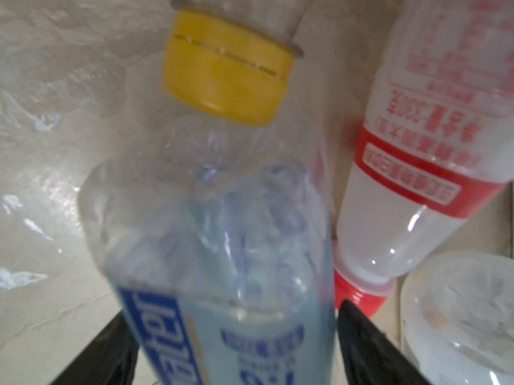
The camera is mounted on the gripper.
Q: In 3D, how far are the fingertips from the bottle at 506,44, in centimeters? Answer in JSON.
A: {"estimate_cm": 10.3}
